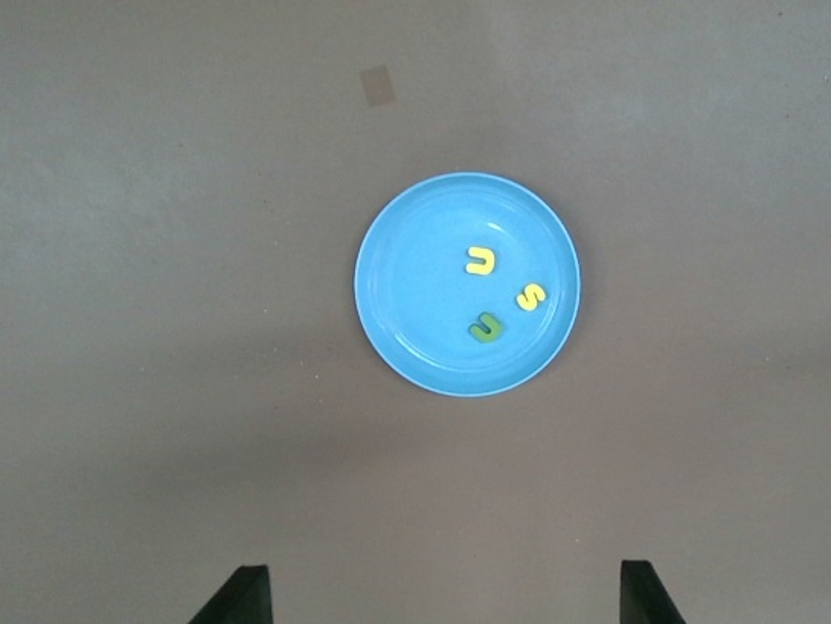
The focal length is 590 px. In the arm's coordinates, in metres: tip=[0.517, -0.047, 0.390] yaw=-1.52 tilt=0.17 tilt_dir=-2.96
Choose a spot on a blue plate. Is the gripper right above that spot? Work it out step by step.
Blue plate: pixel (462, 322)
Where the gripper would land: (464, 311)
Gap right in the image ≈ -0.002 m
Gap up in the image ≈ -0.010 m
Image right, in the arm's axes = (cos(yaw), sin(yaw)) = (cos(-1.52), sin(-1.52)) = (0.051, -0.999)
Image up, in the arm's axes = (-sin(yaw), cos(yaw)) = (0.999, 0.051)
Move = gap right × image right + gap up × image up = -0.002 × (0.051, -0.999) + (-0.010) × (0.999, 0.051) = (-0.010, 0.001) m
New position = tip + move = (0.517, -0.047) + (-0.010, 0.001) = (0.507, -0.046) m
Distance to move = √((-0.010)² + 0.001²) = 0.010 m
Lined up (within 0.02 m)? 0.010 < 0.02, so yes
